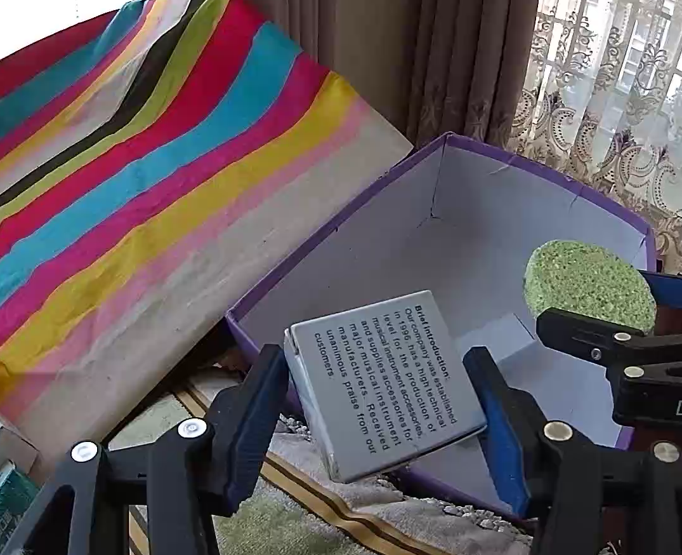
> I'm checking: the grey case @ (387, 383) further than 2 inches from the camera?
yes
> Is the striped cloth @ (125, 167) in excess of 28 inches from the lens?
no
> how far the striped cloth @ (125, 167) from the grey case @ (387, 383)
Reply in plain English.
In the real scene, the striped cloth @ (125, 167) and the grey case @ (387, 383) are separated by 15.3 inches, point to point.
